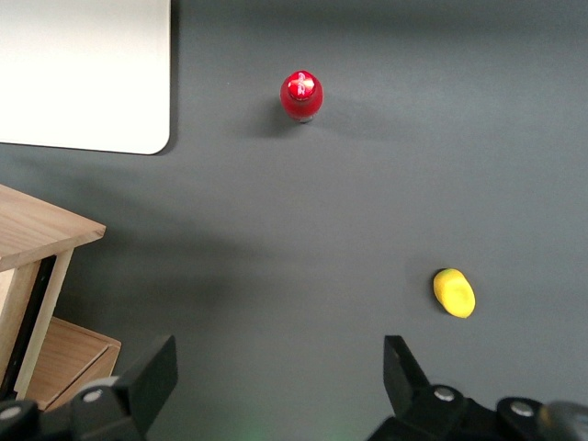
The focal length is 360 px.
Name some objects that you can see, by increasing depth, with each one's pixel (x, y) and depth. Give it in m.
wooden shelf: [39, 239], 0.322 m
red bottle: [301, 94], 0.359 m
white rectangular board: [84, 74], 0.527 m
yellow lemon: [452, 288], 0.545 m

